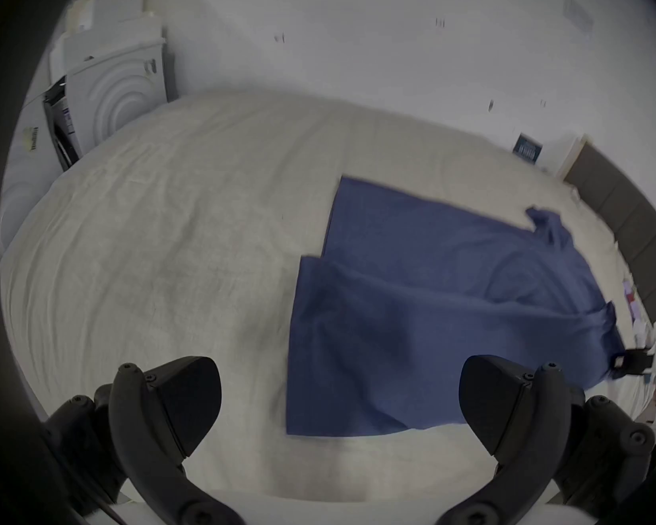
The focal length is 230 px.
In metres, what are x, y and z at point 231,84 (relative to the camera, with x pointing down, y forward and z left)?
(-0.853, 0.805, 0.491)

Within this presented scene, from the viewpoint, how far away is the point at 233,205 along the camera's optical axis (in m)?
0.29

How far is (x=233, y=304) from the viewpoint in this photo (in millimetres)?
213

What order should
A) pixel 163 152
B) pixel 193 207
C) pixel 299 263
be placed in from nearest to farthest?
pixel 299 263 → pixel 193 207 → pixel 163 152

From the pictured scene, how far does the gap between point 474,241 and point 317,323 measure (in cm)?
26.4

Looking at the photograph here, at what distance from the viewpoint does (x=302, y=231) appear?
0.28m

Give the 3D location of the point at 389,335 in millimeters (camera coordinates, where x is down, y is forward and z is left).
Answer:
(72, 208, -59)

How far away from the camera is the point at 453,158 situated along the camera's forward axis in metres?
0.50

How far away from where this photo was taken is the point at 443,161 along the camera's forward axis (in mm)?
470

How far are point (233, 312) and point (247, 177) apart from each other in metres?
0.23

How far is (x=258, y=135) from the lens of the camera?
0.44m

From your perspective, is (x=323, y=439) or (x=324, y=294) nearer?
(x=323, y=439)

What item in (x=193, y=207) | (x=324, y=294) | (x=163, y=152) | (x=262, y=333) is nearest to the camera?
(x=262, y=333)

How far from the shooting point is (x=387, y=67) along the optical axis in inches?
26.26

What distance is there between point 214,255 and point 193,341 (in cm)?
10.2

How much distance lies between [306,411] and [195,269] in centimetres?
18.7

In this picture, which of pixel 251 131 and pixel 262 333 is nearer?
pixel 262 333

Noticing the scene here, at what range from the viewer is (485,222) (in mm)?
331

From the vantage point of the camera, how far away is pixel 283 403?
166mm

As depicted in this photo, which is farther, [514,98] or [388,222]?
[514,98]

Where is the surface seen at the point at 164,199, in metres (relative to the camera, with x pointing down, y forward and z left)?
(-0.095, 0.289, 0.260)

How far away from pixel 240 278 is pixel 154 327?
11.0 centimetres

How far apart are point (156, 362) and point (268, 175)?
1.005 ft
